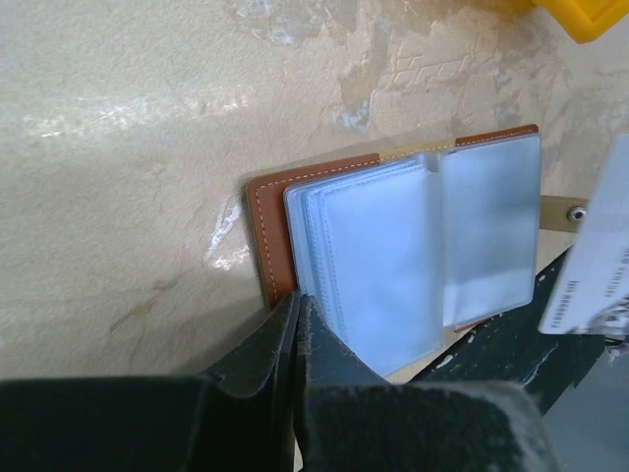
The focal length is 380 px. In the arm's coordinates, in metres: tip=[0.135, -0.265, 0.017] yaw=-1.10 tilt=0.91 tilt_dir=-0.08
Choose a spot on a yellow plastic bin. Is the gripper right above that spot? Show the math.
Yellow plastic bin: at (586, 19)
Going straight down, the gripper lands at: (290, 298)
Error right in the image: about 0.161 m
Error up in the image: about 0.137 m
Image right, in the arm's axes = (cos(yaw), sin(yaw)) = (cos(-1.10), sin(-1.10)) = (0.454, -0.891)
Image up, in the arm's axes = (-sin(yaw), cos(yaw)) = (0.891, 0.454)
Move = error right * image right + error up * image up = 0.161 * (0.454, -0.891) + 0.137 * (0.891, 0.454) = (0.195, -0.081) m
New position = tip + move = (0.135, -0.265) + (0.195, -0.081) = (0.330, -0.346) m
Length of the move = sqrt(0.195^2 + (-0.081)^2) = 0.211 m
Lined up (within 0.02 m)? 0.211 >= 0.02, so no
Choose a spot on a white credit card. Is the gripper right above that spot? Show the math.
White credit card: at (588, 304)
Going straight down, the gripper lands at: (290, 298)
Error right in the image: about 0.099 m
Error up in the image: about -0.002 m
Image right, in the arm's axes = (cos(yaw), sin(yaw)) = (cos(-1.10), sin(-1.10)) = (0.454, -0.891)
Image up, in the arm's axes = (-sin(yaw), cos(yaw)) = (0.891, 0.454)
Move = error right * image right + error up * image up = 0.099 * (0.454, -0.891) + (-0.002) * (0.891, 0.454) = (0.043, -0.089) m
New position = tip + move = (0.135, -0.265) + (0.043, -0.089) = (0.178, -0.354) m
Length of the move = sqrt(0.043^2 + (-0.089)^2) = 0.099 m
Lined up (within 0.02 m)? 0.099 >= 0.02, so no
